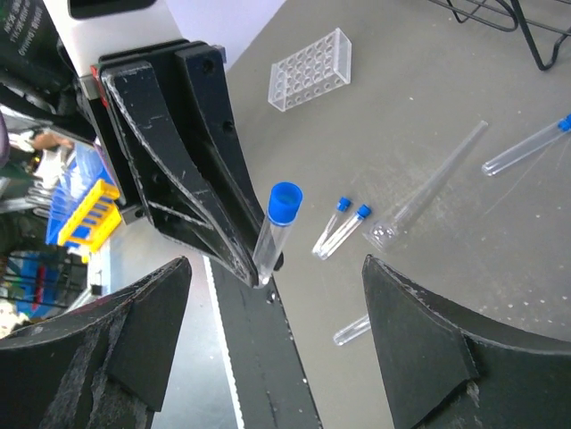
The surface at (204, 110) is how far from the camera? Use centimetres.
18.1cm
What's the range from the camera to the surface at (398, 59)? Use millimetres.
458mm
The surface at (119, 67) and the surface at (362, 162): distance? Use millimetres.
342mm
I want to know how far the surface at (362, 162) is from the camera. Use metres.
0.451m
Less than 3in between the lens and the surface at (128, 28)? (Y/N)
N
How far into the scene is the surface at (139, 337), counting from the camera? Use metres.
0.095m
